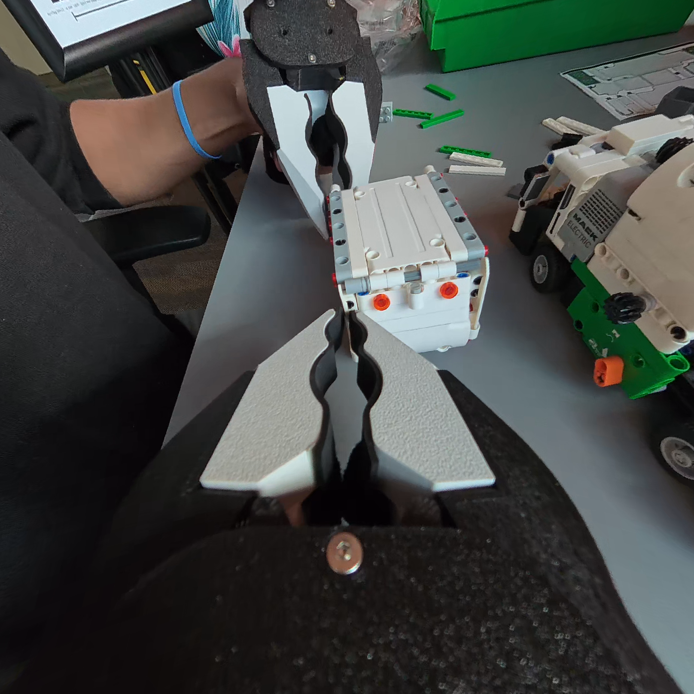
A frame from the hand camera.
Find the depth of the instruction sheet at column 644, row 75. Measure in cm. ~30.8 cm
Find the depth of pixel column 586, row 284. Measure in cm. ~15.5 cm
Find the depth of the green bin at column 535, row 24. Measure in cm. ~33.9 cm
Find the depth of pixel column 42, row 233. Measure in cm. ~21.2 cm
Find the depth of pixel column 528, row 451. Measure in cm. ~7.0 cm
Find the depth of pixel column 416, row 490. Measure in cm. ~6.5 cm
